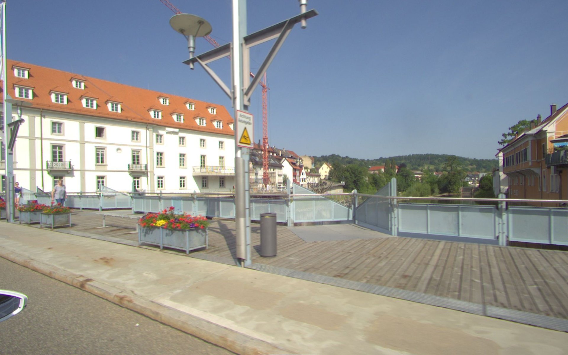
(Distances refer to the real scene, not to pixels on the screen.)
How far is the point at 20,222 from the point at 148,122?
34.8 metres

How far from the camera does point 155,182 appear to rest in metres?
44.4

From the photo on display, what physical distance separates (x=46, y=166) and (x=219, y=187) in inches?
967

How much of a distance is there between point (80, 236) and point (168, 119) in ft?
141

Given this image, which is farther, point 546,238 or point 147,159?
point 147,159

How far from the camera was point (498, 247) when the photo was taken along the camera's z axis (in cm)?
623

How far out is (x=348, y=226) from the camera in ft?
30.5

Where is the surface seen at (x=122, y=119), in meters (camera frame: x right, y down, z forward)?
(-22.55, -8.45, 40.35)

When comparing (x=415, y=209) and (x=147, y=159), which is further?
(x=147, y=159)

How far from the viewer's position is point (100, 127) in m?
42.4

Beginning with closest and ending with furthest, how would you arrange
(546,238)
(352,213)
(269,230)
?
1. (269,230)
2. (546,238)
3. (352,213)

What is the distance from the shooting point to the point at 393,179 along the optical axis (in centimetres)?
754

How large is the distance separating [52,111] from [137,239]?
3792 cm

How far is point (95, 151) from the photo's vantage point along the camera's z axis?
38.4 meters

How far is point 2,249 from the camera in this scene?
21.5 ft

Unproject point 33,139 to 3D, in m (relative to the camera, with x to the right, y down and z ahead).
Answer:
(-29.23, -4.90, 33.87)

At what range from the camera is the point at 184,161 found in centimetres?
4830

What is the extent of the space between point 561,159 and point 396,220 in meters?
29.4

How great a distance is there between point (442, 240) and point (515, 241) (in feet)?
4.53

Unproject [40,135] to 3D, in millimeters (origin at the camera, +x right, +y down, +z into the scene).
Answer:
(-28876, -5327, 34324)

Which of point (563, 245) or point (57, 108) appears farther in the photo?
point (57, 108)

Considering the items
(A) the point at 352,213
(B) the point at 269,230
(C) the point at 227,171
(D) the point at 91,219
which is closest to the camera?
(B) the point at 269,230

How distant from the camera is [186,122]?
1954 inches
